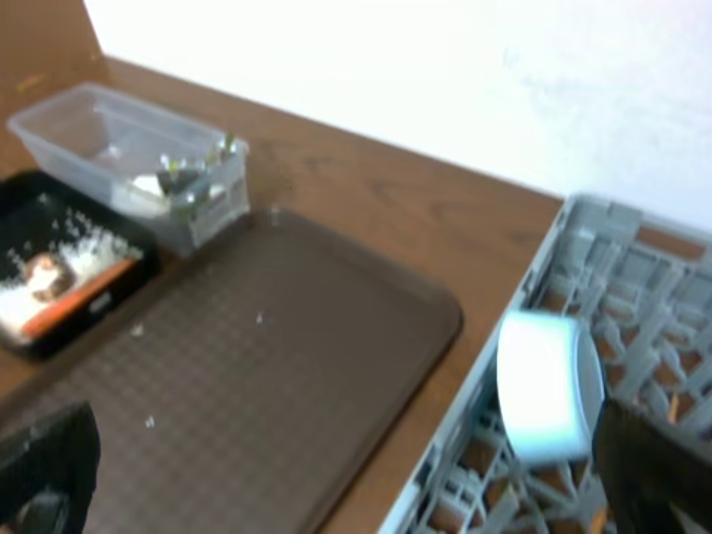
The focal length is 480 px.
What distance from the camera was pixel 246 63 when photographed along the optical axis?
0.790 meters

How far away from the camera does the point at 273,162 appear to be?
711mm

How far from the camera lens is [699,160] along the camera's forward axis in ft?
1.740

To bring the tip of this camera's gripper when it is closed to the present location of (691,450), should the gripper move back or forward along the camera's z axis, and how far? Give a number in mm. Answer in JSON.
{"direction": "back", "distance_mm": 24}

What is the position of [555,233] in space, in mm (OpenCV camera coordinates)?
(188, -31, 455)

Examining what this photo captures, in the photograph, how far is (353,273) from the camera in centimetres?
55.1

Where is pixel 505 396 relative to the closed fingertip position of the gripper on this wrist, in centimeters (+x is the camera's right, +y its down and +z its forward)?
(10.3, 5.4, 23.3)

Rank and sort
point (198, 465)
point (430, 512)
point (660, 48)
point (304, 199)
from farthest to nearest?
point (304, 199), point (660, 48), point (198, 465), point (430, 512)

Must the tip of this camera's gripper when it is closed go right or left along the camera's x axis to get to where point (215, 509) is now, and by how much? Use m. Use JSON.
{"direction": "left", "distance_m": 0.110}

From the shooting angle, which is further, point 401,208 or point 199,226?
point 401,208

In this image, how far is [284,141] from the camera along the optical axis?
2.458ft

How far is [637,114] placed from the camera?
533 mm

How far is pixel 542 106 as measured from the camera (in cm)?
58.1

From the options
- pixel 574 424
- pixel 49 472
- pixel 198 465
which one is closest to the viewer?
pixel 49 472

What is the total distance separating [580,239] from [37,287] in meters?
0.587

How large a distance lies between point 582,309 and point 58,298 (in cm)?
55.2

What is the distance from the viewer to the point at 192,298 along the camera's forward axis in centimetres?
52.5

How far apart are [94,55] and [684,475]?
1177mm

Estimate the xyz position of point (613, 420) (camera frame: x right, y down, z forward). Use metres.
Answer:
(0.045, 0.027, 0.085)

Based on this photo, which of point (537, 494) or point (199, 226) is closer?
point (537, 494)

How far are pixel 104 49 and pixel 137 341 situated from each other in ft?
2.556

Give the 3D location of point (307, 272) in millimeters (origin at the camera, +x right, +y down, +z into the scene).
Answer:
(-55, 6, 553)

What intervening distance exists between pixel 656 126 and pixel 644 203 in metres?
0.101

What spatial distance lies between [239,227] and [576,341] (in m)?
0.405

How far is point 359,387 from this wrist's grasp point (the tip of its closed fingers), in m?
0.365

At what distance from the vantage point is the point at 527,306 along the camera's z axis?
1.470ft

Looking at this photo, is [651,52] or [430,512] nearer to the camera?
[430,512]
